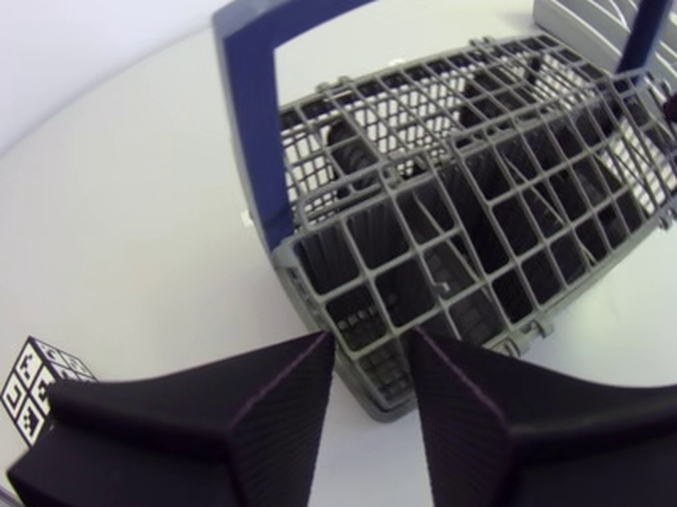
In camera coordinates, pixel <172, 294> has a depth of 0.269 m.
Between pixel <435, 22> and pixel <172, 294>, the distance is 0.440 m.
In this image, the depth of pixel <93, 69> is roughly 0.433 m.
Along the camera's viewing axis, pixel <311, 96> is 0.173 m out.
